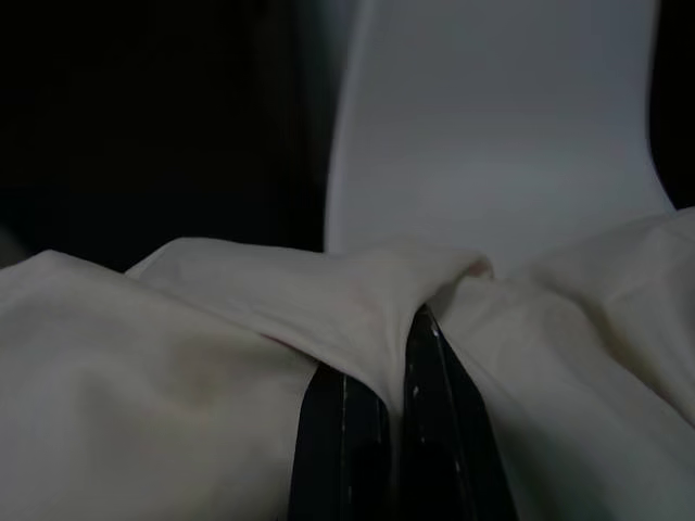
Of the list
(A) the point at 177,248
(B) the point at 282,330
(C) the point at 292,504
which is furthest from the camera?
(A) the point at 177,248

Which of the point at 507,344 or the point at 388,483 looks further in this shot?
the point at 507,344

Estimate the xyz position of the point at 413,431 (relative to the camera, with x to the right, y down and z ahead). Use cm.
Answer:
(1.0, 2.7, 6.9)

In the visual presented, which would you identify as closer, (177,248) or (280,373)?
(280,373)

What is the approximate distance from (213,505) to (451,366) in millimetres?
47

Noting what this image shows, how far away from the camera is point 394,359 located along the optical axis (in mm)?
78

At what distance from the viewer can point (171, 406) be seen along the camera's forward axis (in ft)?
0.283

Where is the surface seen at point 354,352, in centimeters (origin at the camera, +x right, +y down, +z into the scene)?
(0.1, 1.6, 8.0)

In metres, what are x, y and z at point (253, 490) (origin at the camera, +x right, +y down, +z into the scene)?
(-0.017, 0.040, 0.077)

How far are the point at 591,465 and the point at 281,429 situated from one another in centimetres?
5.8

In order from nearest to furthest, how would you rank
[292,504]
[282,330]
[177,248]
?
[292,504] → [282,330] → [177,248]

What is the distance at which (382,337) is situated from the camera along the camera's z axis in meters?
0.082

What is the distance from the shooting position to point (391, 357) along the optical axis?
79 mm

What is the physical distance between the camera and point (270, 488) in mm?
77

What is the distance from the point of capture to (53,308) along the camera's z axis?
0.104 m

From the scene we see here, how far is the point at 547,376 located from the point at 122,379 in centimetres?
8.9

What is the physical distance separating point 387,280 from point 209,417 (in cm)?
4.5

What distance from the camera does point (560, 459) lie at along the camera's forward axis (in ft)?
0.268

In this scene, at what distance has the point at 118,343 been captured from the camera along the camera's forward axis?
3.72 inches

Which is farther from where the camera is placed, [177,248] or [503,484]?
[177,248]

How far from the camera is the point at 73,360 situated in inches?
3.57

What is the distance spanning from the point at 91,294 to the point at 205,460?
52 mm

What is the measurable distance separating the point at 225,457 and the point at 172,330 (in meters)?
0.030
